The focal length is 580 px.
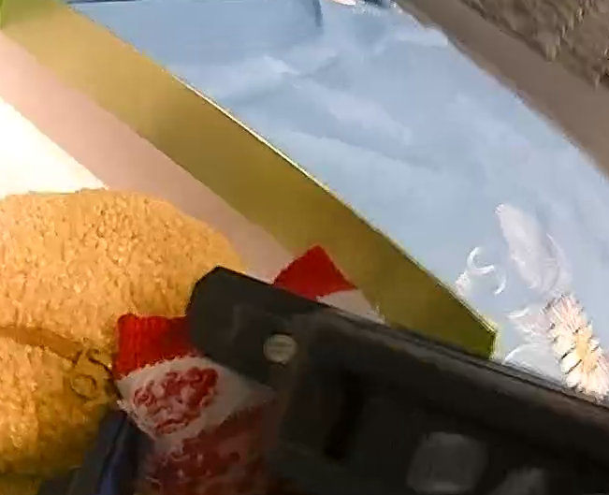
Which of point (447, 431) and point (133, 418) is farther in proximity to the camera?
point (133, 418)

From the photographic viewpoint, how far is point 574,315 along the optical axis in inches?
14.45

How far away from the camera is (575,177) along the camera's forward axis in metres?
0.537

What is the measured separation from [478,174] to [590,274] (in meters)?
0.121

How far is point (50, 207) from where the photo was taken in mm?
167

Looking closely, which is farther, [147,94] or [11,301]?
[147,94]

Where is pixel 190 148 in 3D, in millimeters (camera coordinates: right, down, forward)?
(-46, -41, 231)

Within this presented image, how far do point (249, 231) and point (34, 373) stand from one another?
0.429 feet

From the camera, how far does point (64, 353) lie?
12.4 cm

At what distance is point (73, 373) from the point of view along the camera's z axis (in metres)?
0.121

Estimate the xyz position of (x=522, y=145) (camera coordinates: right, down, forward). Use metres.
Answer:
(0.212, -0.099, 0.522)

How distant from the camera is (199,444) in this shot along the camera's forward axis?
0.341 ft

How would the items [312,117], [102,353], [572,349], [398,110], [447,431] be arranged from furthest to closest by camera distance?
1. [398,110]
2. [312,117]
3. [572,349]
4. [102,353]
5. [447,431]

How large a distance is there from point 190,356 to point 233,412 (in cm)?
1.4

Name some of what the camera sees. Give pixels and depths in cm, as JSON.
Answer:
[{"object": "tan fuzzy pouch", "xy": [27, 327], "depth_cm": 12.6}]

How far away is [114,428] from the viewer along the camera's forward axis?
10.1 centimetres

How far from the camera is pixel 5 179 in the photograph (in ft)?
0.762

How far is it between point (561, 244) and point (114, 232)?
0.366 meters
